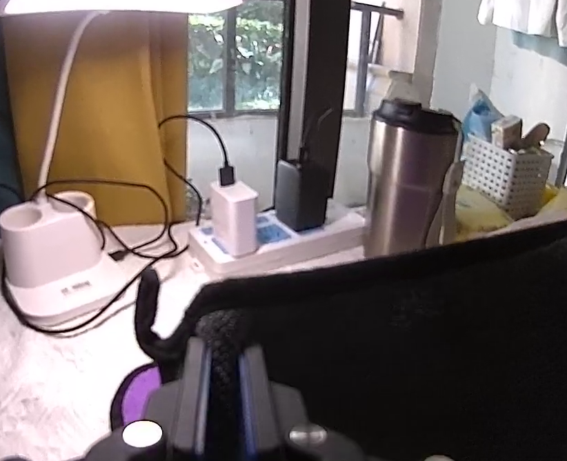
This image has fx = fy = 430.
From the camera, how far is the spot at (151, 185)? 397 mm
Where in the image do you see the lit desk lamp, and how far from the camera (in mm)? (56, 257), 332 mm
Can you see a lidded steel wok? no
